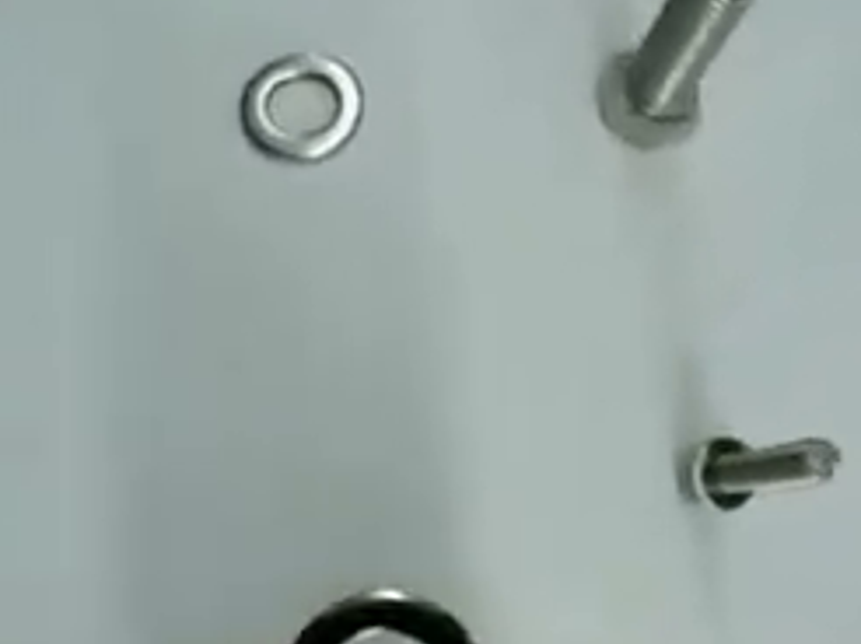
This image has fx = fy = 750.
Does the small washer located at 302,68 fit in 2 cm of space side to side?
no
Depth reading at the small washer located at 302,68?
21.1 cm
